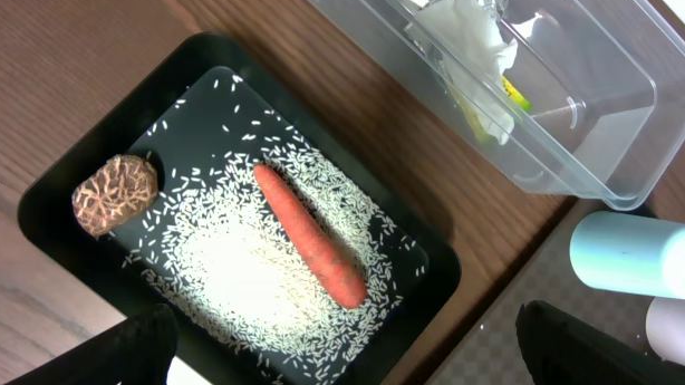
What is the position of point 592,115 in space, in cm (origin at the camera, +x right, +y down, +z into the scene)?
(24.2, -7.4, 34.3)

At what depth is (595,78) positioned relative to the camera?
32.3cm

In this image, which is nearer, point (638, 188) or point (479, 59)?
point (638, 188)

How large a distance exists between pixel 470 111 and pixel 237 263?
217 millimetres

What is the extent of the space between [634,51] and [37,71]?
18.03 inches

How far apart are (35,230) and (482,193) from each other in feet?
1.164

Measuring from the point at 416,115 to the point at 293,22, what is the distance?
13.2 centimetres

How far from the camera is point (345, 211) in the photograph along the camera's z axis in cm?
30.8

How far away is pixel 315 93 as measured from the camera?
0.308 meters

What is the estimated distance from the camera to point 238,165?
293mm

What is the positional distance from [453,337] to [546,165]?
172 millimetres

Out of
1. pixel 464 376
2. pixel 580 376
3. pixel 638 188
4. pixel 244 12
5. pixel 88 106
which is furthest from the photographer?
pixel 464 376

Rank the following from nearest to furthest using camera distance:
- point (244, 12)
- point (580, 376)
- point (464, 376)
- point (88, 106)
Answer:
1. point (580, 376)
2. point (88, 106)
3. point (244, 12)
4. point (464, 376)

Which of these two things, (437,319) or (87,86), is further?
(437,319)

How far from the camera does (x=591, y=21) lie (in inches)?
11.19

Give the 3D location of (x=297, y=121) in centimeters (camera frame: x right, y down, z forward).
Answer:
(-3.6, -5.8, 29.3)

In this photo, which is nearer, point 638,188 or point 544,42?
point 638,188

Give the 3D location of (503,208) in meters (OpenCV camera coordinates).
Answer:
(0.152, 0.015, 0.339)

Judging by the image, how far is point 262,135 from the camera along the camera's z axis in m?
0.297

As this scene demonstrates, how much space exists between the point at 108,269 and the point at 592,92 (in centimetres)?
44.3

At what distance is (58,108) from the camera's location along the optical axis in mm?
271

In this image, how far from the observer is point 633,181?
0.846 feet

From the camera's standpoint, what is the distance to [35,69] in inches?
10.59
